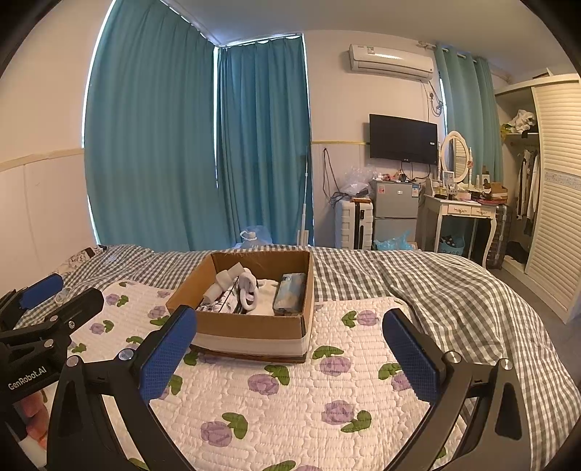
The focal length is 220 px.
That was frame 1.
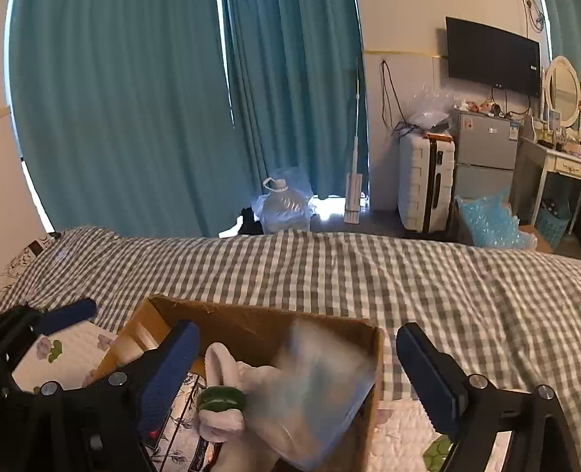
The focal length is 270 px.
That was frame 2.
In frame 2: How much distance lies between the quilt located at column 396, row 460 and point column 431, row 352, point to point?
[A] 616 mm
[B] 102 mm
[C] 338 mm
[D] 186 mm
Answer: [D]
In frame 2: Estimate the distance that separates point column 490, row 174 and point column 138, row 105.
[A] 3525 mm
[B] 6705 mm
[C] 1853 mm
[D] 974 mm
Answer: [C]
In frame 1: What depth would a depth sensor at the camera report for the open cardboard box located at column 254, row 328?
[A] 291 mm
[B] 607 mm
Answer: [A]
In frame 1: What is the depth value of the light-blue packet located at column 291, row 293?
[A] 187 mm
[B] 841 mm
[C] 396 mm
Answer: [C]
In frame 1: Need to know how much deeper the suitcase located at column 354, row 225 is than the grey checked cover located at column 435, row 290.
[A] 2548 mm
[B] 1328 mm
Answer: [B]
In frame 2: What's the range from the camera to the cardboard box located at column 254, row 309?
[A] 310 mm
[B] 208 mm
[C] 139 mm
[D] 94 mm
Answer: [B]
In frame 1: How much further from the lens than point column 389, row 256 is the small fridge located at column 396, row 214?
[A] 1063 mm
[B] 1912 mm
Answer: [A]
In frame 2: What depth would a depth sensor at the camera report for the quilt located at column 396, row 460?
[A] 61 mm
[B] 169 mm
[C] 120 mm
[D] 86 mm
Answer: [B]
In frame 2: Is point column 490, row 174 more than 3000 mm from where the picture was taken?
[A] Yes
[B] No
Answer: [B]
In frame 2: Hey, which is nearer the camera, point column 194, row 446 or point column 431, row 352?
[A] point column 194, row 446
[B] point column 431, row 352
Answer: [B]
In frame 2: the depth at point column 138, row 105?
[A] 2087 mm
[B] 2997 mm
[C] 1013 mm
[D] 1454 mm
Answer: [C]
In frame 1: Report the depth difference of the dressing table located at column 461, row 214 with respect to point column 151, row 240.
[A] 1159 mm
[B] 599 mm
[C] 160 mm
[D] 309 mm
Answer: [D]
